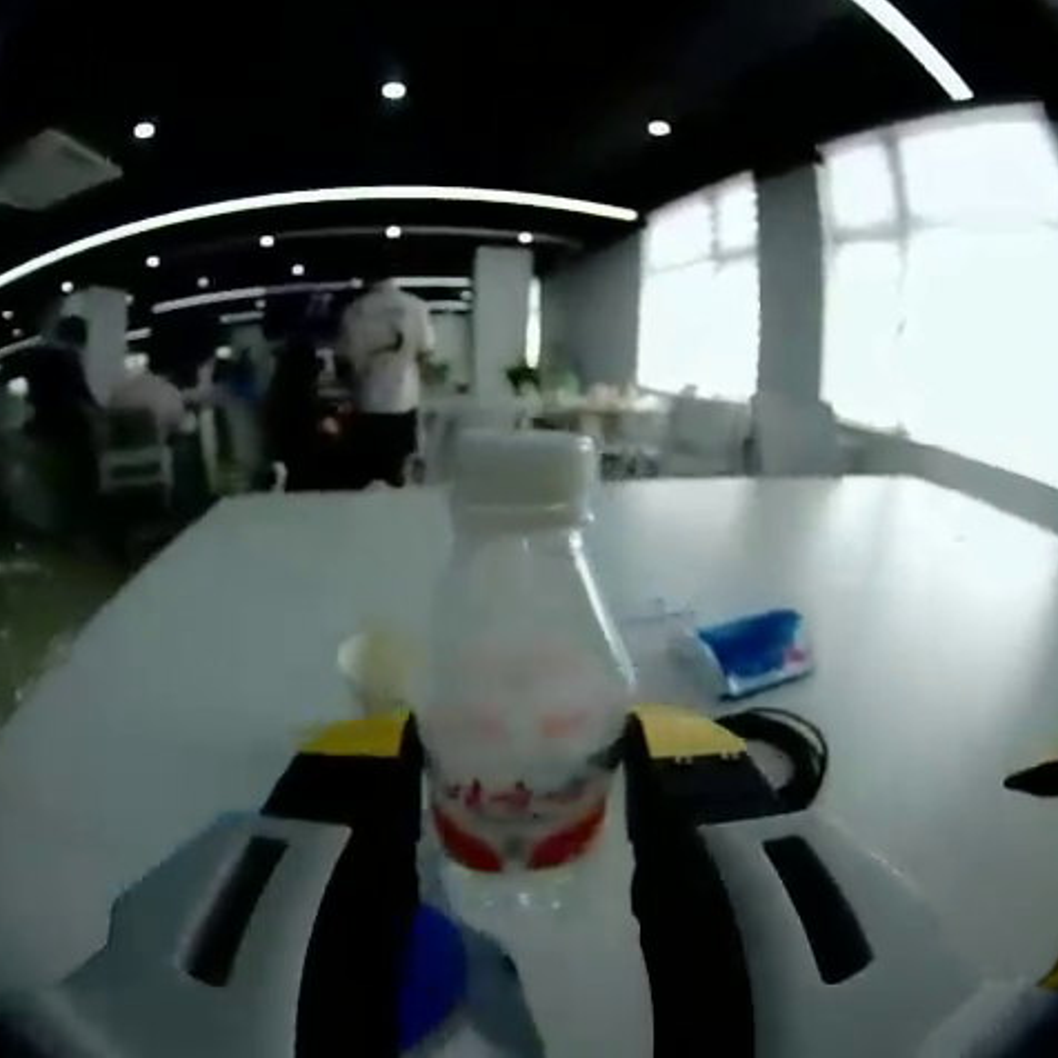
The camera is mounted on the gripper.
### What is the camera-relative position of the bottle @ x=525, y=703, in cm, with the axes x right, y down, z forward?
[0.2, 3.7, 8.7]

